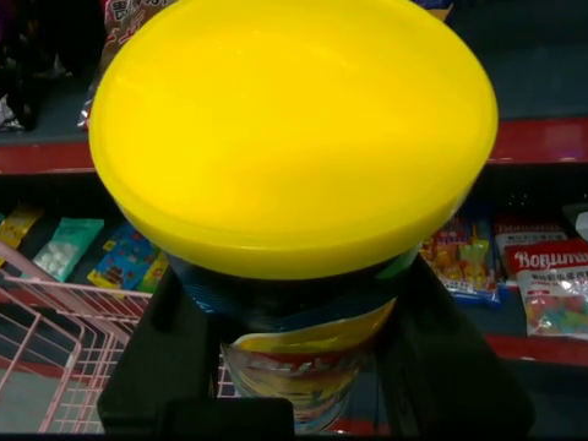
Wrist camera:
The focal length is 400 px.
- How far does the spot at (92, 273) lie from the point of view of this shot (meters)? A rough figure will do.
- 0.80m.
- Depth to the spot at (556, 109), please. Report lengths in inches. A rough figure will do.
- 15in.
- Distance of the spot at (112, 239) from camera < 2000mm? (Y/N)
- Y.
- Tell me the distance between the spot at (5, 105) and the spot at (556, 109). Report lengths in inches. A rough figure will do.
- 26in.
